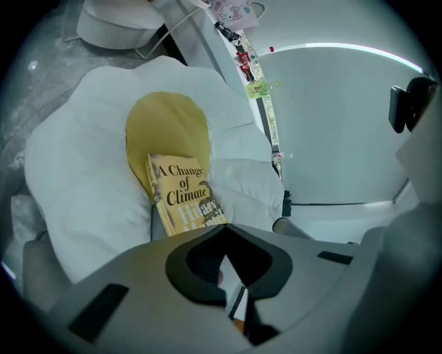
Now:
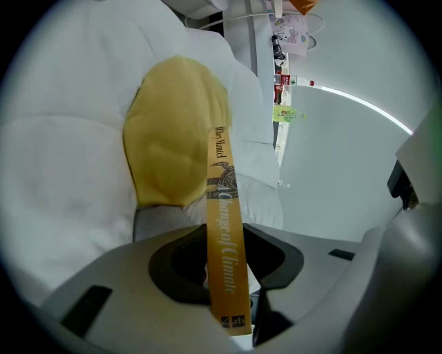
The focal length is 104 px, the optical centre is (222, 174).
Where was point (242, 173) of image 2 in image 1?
[230, 157]
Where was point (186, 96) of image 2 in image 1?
[156, 123]
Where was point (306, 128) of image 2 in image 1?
[289, 93]
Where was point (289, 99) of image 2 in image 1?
[260, 72]
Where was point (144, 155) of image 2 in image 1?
[145, 171]
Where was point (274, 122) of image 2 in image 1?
[257, 99]
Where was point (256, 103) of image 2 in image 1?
[222, 93]
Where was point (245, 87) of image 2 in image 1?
[206, 86]
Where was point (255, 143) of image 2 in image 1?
[236, 128]
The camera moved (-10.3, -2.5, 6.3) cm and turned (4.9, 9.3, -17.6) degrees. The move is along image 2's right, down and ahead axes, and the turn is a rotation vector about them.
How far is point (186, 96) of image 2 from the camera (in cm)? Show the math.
Same point in image 1: (156, 123)
Lens distortion: too large to triangulate
Estimated depth ≈ 16.4 cm
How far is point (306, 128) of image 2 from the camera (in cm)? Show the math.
Same point in image 1: (289, 93)
Lens distortion: too large to triangulate
Estimated depth ≈ 59.2 cm
